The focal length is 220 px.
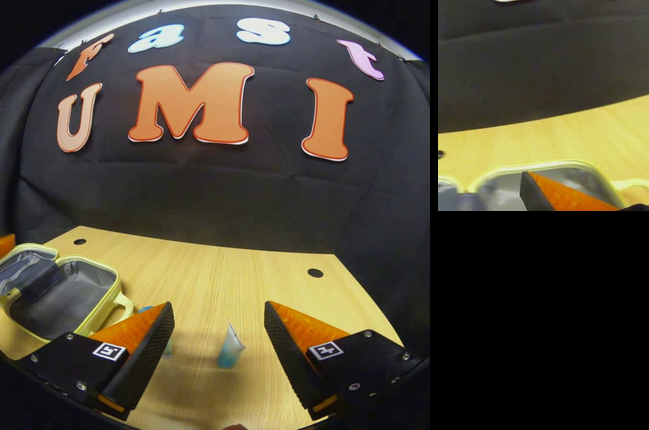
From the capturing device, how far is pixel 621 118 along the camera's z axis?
0.66 m

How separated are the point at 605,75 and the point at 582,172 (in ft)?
1.31

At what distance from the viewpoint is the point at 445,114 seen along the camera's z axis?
62.6 centimetres

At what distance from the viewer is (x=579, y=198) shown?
116 millimetres

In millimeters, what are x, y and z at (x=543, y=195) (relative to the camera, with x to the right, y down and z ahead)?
(4, 60, 119)

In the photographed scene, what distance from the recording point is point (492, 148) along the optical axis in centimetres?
58.1

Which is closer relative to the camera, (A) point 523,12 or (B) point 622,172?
(B) point 622,172

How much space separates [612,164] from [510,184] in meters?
0.24

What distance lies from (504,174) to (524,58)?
0.36 meters

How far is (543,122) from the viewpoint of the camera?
70.2 centimetres

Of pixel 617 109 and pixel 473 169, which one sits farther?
pixel 617 109

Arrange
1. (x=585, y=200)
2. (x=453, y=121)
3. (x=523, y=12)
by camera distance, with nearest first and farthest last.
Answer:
(x=585, y=200) → (x=523, y=12) → (x=453, y=121)

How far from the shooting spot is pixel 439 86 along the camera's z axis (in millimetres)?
572

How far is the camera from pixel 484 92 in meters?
0.62

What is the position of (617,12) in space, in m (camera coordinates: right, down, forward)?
(0.260, -0.308, 0.601)

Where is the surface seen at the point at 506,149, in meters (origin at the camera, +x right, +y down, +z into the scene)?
(-0.095, 0.136, 0.573)

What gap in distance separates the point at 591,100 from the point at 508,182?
1.454 ft

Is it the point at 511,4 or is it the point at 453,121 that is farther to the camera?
the point at 453,121

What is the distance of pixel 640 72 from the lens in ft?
2.36

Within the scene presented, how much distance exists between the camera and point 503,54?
572 mm

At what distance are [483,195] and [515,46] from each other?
432 millimetres

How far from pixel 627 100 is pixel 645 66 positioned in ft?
0.51

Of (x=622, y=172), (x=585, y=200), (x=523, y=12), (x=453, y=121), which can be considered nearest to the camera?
(x=585, y=200)
